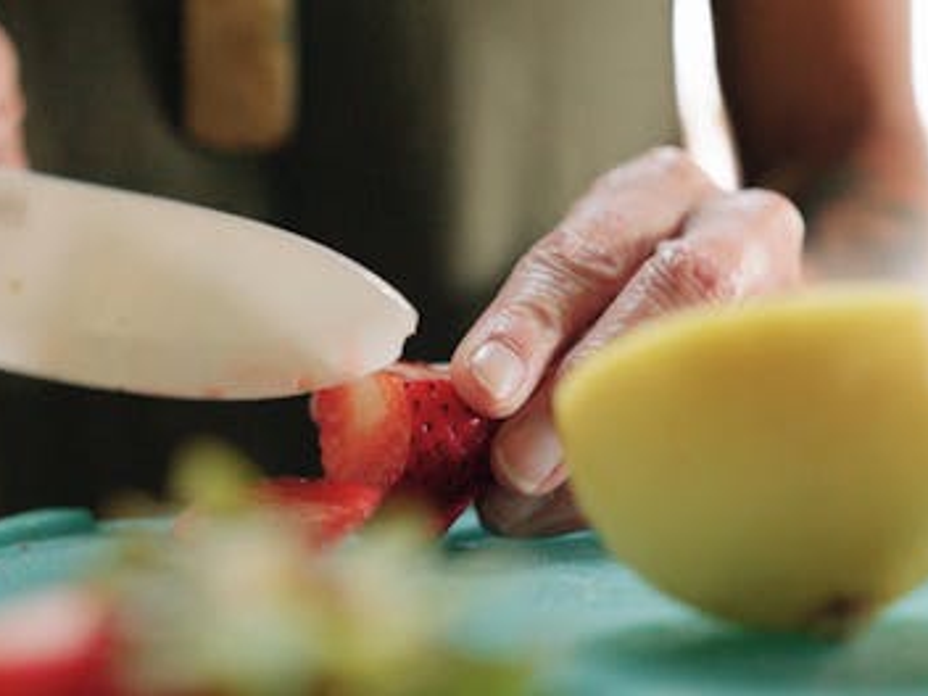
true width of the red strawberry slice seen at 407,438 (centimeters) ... 3.0
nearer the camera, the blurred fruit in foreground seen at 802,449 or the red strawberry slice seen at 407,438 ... blurred fruit in foreground
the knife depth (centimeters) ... 52.1
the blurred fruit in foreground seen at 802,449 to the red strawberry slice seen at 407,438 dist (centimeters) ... 16.7
